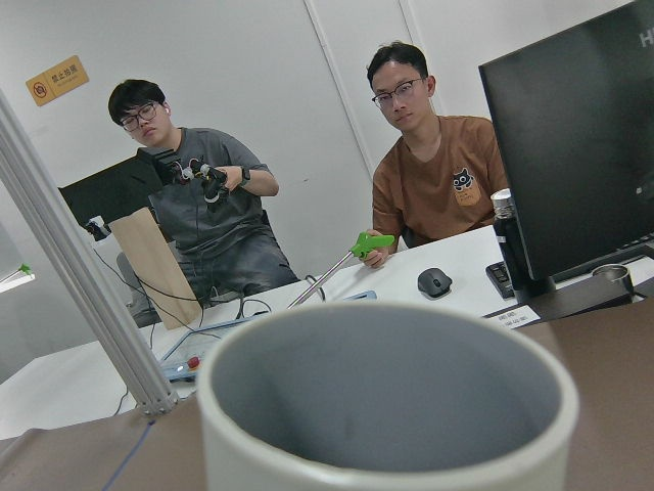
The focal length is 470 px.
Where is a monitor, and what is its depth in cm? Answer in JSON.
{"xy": [570, 96], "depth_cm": 61.2}
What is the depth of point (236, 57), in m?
2.448
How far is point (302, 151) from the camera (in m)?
2.575
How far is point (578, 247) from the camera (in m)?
0.679
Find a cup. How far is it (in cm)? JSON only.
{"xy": [362, 396], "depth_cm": 15.0}
